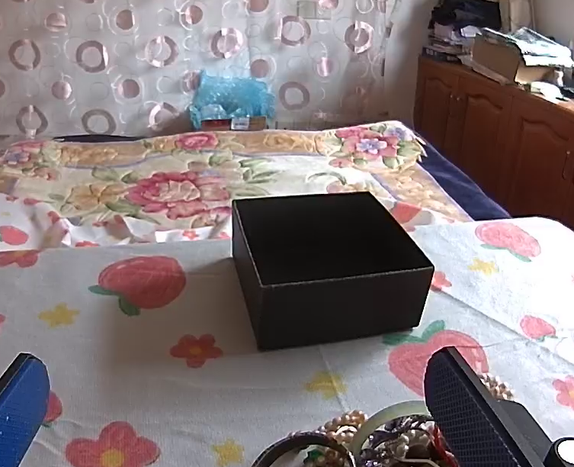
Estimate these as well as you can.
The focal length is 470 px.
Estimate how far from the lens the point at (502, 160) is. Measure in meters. 1.76
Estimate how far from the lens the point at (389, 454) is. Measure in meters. 0.23
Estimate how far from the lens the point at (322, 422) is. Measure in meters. 0.27
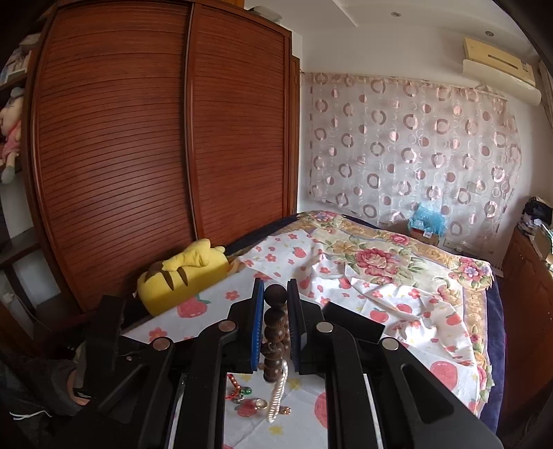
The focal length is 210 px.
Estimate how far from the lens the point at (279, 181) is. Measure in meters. 1.40
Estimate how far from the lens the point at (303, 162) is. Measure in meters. 2.34
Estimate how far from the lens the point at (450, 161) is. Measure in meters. 1.33
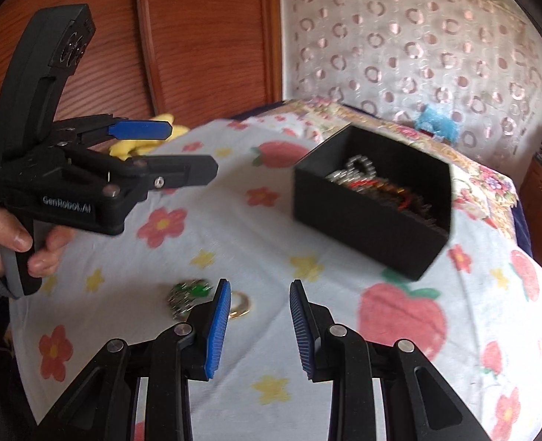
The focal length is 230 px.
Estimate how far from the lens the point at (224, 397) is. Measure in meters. 0.10
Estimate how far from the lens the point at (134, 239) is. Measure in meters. 0.20
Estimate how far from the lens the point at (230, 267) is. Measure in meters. 0.17
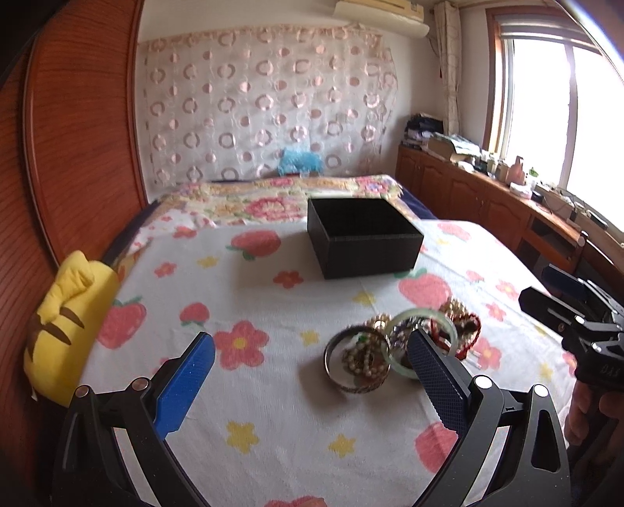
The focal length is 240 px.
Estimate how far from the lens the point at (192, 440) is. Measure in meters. 0.13
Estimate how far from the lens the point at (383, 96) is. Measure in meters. 1.71
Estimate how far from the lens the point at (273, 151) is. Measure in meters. 1.93
